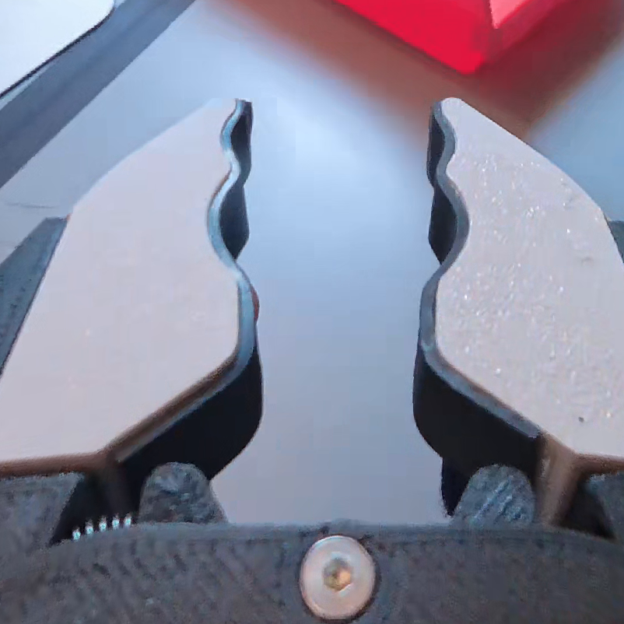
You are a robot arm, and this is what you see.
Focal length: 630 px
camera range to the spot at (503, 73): 13.4 inches
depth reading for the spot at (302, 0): 15.1 inches
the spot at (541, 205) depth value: 3.7 inches
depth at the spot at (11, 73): 15.0 inches
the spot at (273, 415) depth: 11.1 inches
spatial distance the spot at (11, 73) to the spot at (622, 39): 15.0 inches
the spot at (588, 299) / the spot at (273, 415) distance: 8.3 inches
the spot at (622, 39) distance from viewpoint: 13.4 inches
